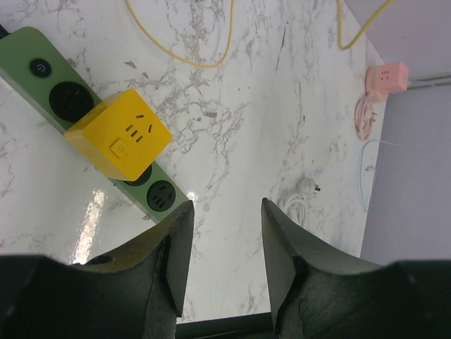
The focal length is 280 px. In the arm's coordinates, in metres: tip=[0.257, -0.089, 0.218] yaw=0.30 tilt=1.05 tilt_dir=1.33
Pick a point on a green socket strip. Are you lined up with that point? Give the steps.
Green socket strip: pixel (33, 66)
Going straight down, the gripper lands at: (102, 182)
Error right in the image ≈ -0.065 m
Error up in the image ≈ 0.105 m
Image right, in the arm's axes = (cos(yaw), sin(yaw)) = (cos(0.30), sin(0.30)) = (0.955, 0.296)
Image up, in the arm's axes = (-sin(yaw), cos(yaw)) = (-0.296, 0.955)
Move = error right · image right + error up · image up = -0.065 · (0.955, 0.296) + 0.105 · (-0.296, 0.955) = (-0.093, 0.081) m
Goal = tip + move = (0.257, -0.089) + (-0.093, 0.081) = (0.164, -0.008) m
Distance to move = √((-0.093)² + 0.081²) = 0.123 m
Lined up (within 0.02 m)? 0.123 ≥ 0.02, so no
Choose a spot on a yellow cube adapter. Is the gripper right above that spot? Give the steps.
Yellow cube adapter: pixel (121, 135)
Going straight down, the gripper lands at: (102, 182)
Error right in the image ≈ -0.012 m (measured in the arm's xy plane; from this camera angle, the point appears right of the landing spot)
Error up in the image ≈ 0.045 m
Image right, in the arm's axes = (cos(yaw), sin(yaw)) = (cos(0.30), sin(0.30)) = (0.955, 0.296)
Image up, in the arm's axes = (-sin(yaw), cos(yaw)) = (-0.296, 0.955)
Move = error right · image right + error up · image up = -0.012 · (0.955, 0.296) + 0.045 · (-0.296, 0.955) = (-0.025, 0.039) m
Goal = tip + move = (0.257, -0.089) + (-0.025, 0.039) = (0.232, -0.050) m
Distance to move = √((-0.025)² + 0.039²) = 0.046 m
Lined up (within 0.02 m)? 0.046 ≥ 0.02, so no
